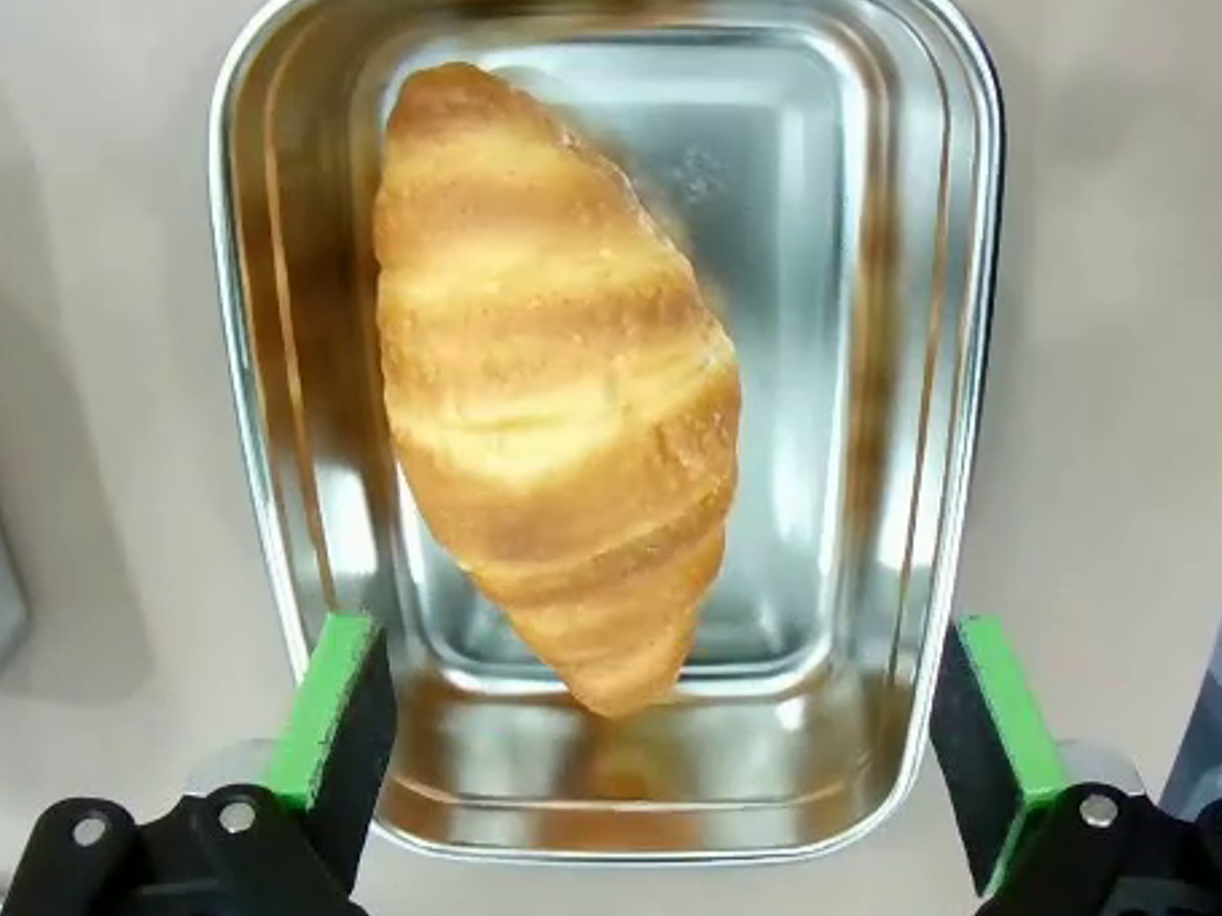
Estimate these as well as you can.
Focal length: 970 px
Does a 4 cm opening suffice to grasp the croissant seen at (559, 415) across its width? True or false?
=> False
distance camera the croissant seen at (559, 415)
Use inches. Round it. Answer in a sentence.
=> Along the camera's viewing axis, the croissant seen at (559, 415) is 6 in out.
